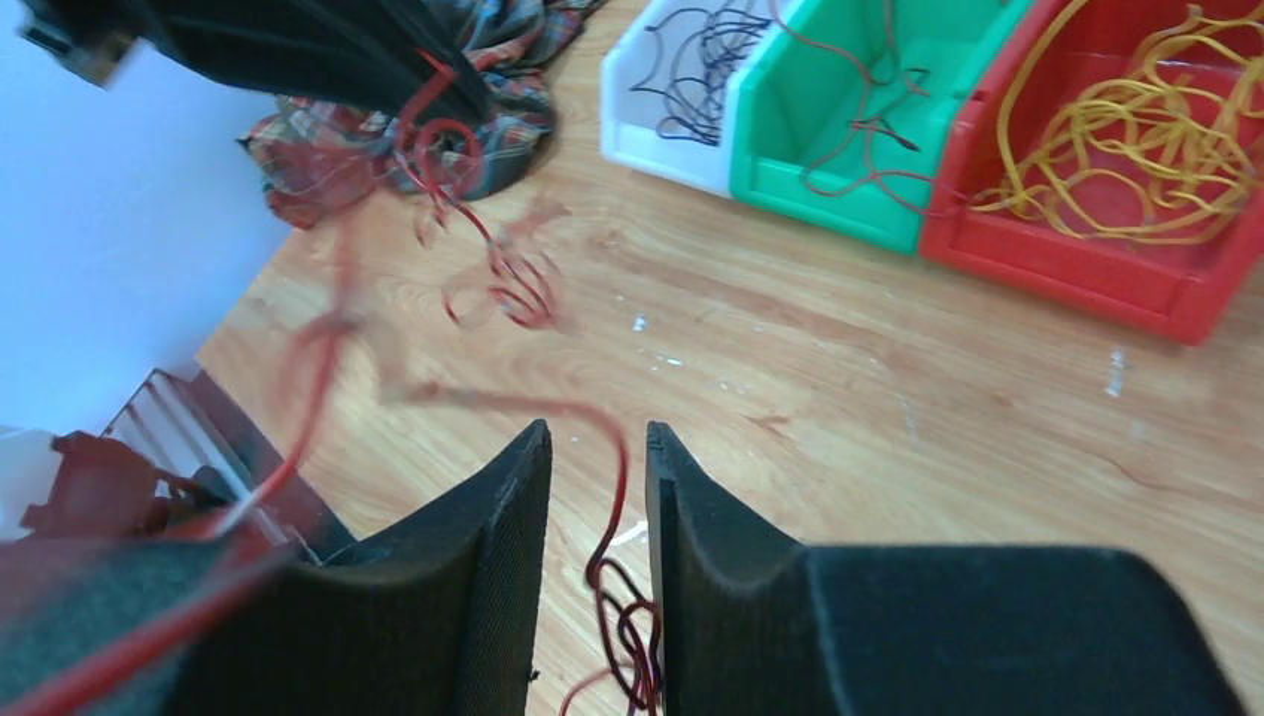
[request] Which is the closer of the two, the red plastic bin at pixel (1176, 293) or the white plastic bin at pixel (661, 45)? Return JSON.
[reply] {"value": "red plastic bin"}
